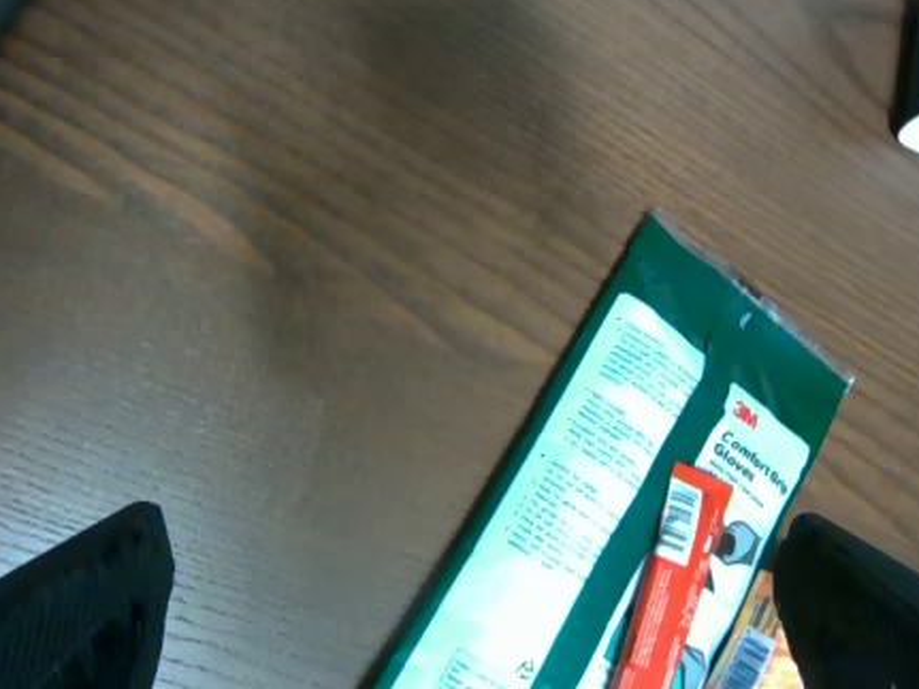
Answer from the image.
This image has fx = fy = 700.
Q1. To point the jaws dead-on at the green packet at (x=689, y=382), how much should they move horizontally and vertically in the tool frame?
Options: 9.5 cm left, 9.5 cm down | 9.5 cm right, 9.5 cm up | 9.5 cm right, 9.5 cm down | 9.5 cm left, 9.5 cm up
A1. 9.5 cm right, 9.5 cm down

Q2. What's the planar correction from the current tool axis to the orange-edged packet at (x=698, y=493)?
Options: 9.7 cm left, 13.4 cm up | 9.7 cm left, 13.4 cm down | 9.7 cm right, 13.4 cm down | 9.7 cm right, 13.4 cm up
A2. 9.7 cm right, 13.4 cm down

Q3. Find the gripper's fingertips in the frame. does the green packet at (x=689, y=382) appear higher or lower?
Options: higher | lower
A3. higher

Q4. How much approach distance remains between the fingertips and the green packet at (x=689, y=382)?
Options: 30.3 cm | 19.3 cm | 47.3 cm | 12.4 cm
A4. 19.3 cm

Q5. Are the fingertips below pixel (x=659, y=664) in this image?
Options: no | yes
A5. no

